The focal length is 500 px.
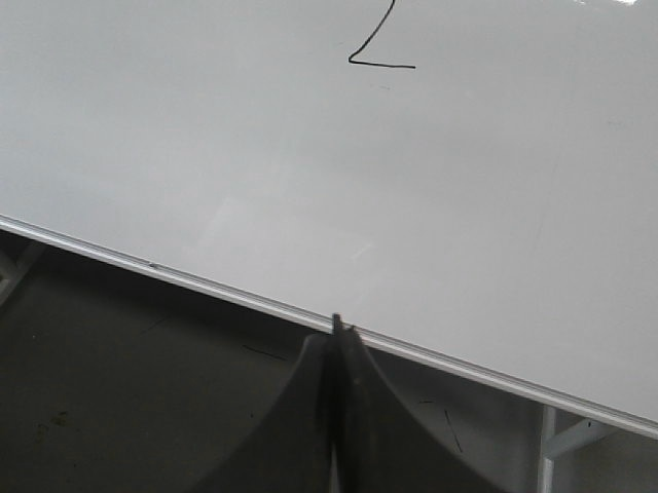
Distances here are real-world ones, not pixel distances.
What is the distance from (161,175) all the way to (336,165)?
0.574 ft

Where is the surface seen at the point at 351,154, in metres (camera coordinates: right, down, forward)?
(0.022, -0.069, 0.435)

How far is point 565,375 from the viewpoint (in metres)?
0.469

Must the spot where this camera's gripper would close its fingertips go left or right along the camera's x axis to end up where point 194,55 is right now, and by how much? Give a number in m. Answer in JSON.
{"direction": "left", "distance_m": 0.115}

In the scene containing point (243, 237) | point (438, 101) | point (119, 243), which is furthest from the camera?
point (119, 243)

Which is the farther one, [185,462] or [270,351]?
[270,351]

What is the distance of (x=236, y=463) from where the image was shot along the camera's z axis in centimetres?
6.7

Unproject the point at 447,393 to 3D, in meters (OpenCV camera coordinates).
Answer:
(0.285, 0.373, 1.192)

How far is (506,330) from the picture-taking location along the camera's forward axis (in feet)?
1.528

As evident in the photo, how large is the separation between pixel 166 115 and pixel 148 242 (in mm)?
140

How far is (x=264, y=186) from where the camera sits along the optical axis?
0.469 metres

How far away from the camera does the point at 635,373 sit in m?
0.450

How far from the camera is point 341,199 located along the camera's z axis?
45.5cm

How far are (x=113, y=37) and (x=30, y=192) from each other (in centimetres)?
20.5

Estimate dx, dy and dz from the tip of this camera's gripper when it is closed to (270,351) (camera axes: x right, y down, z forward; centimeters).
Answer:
(-13.6, 25.1, 110.8)

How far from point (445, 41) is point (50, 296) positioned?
1.232m

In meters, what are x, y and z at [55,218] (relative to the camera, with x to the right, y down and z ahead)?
(-0.291, -0.018, 0.548)

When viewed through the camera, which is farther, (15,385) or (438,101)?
(15,385)

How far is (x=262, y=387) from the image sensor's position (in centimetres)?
118.0

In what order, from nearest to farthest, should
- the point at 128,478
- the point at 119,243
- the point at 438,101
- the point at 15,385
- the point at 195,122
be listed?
the point at 438,101
the point at 195,122
the point at 119,243
the point at 128,478
the point at 15,385

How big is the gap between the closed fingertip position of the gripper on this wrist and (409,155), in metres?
0.328

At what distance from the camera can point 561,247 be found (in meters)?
0.421

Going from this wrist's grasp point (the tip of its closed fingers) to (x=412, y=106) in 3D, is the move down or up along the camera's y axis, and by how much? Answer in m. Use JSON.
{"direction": "up", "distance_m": 0.135}

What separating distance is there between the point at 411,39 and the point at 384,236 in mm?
167

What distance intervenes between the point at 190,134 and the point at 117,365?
2.998ft

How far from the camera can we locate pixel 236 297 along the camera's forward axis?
526 mm

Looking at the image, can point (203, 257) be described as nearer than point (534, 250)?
No
